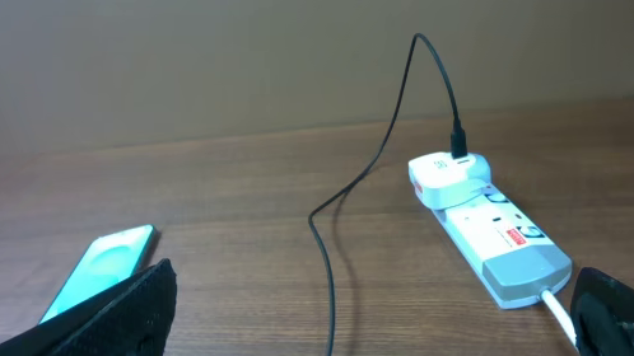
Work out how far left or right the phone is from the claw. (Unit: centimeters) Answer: Looks like 26.1 cm to the left.
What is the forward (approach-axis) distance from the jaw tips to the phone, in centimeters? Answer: About 24.2 cm along the axis.
